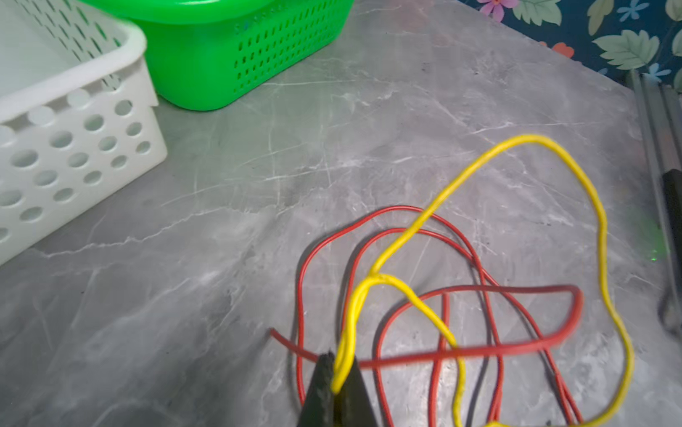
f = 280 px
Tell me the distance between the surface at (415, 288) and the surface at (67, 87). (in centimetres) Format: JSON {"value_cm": 20.7}
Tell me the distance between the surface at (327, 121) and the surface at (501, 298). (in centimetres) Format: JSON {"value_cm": 19.0}
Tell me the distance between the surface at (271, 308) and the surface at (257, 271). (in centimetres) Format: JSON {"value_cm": 2.3}
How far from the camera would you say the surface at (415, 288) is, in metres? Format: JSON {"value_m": 0.192}
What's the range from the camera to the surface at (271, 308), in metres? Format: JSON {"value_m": 0.167}
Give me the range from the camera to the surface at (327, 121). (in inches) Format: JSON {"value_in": 9.8}
